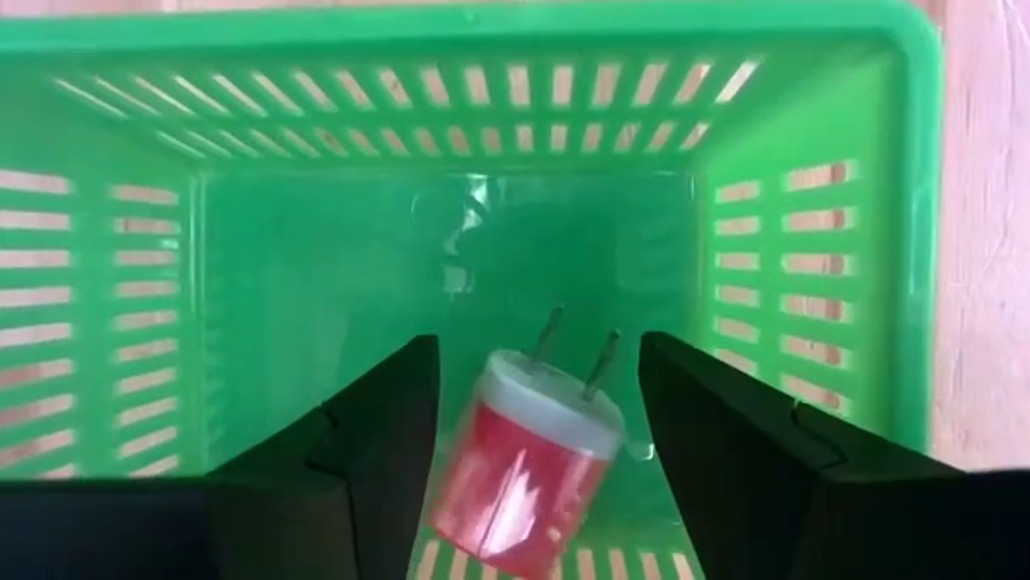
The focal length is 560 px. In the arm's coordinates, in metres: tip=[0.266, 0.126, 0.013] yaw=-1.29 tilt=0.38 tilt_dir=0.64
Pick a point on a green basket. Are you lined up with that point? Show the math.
Green basket: pixel (277, 189)
Where the gripper would land: (561, 343)
Error right in the picture ≈ -0.073 m
Error up in the picture ≈ 0.039 m
Picture right, in the arm's axes = (cos(yaw), sin(yaw)) = (cos(-1.29), sin(-1.29)) = (0.277, -0.961)
Picture up, in the arm's axes = (-sin(yaw), cos(yaw)) = (0.961, 0.277)
Move = error right * picture right + error up * picture up = -0.073 * (0.277, -0.961) + 0.039 * (0.961, 0.277) = (0.017, 0.081) m
Goal = tip + move = (0.266, 0.126) + (0.017, 0.081) = (0.283, 0.207) m
Length of the move = sqrt(0.017^2 + 0.081^2) = 0.083 m
Lined up (within 0.02 m)? 0.083 >= 0.02, so no
